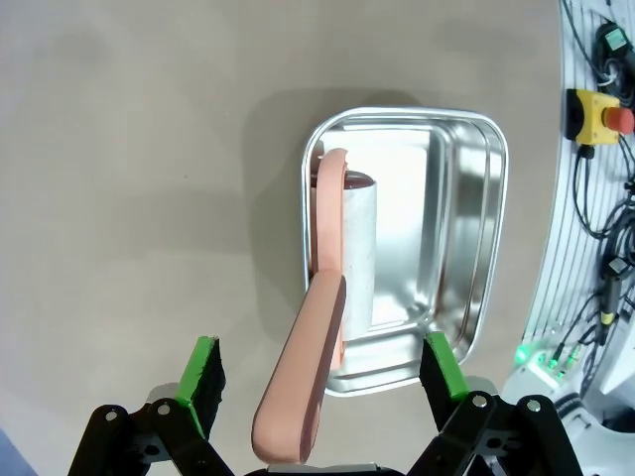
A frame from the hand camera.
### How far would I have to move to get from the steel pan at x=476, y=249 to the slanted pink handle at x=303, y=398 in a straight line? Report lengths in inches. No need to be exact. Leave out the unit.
7

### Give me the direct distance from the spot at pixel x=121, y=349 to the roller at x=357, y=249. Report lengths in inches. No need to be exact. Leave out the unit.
8

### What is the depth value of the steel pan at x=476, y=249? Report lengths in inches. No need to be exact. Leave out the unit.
9

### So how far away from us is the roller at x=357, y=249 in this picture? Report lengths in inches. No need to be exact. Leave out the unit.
8

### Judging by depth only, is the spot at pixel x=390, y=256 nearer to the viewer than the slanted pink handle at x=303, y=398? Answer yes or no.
No

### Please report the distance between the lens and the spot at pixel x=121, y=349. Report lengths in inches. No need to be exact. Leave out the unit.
10

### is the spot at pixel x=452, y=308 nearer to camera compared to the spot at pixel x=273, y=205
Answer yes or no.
No

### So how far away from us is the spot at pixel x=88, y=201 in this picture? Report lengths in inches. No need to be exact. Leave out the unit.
8

